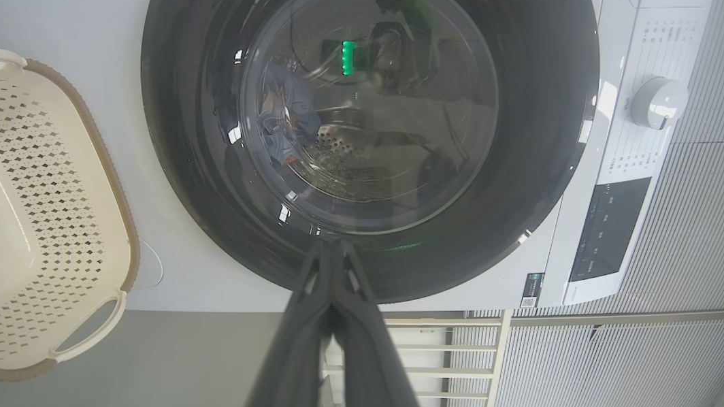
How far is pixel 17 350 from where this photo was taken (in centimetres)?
30.3

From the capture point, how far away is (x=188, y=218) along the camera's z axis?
16.98 inches

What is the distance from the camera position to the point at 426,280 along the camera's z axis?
0.414 meters

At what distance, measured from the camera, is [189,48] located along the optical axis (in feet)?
1.008

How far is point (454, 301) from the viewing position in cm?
47.8

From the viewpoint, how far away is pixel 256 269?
0.413 meters

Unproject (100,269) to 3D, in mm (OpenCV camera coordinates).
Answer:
(-339, 86, 404)

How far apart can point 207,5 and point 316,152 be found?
0.192 meters

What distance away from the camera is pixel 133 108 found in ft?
1.189

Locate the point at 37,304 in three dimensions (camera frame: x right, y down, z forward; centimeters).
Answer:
(-38.7, 12.2, 36.2)

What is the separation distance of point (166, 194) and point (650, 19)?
0.594 metres

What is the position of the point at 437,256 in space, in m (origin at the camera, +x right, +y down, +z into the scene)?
(0.090, 0.065, 0.407)

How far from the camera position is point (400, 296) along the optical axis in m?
0.426

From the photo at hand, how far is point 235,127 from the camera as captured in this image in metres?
0.367

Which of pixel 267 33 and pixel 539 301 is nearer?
pixel 267 33

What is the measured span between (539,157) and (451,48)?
0.477 ft

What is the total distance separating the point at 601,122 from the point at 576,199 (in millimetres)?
93

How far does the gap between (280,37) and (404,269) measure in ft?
0.999

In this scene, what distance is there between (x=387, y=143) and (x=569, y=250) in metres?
0.275

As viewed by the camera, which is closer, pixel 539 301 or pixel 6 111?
pixel 6 111
